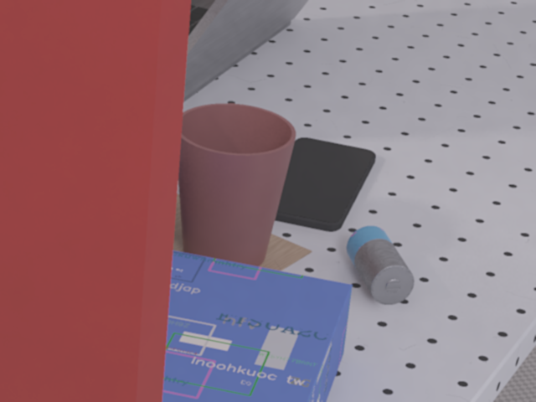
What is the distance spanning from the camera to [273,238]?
129.6 centimetres

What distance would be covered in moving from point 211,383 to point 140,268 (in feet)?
1.405

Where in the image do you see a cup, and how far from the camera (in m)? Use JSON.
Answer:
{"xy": [232, 182], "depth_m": 1.196}

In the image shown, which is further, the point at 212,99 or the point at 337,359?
the point at 212,99

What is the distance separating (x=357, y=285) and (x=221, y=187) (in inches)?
5.16

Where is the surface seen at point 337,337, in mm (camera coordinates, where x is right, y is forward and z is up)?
(45, 1096, -89)

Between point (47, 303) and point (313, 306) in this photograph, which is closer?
point (47, 303)

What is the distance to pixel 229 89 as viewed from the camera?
5.068 ft

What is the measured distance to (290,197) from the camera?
134.5 cm

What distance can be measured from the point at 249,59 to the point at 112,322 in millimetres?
1024

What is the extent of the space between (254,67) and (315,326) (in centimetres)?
55.8

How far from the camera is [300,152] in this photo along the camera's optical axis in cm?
141.9

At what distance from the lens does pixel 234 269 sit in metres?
1.135

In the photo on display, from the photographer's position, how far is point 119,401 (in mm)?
619

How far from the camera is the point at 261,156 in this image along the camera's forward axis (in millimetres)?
1188

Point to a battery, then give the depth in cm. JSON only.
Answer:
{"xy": [380, 265], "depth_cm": 121.4}

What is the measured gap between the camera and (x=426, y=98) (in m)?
1.566

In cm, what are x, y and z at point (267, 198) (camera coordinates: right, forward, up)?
(0.0, 121.6, 0.2)

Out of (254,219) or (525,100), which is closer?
(254,219)
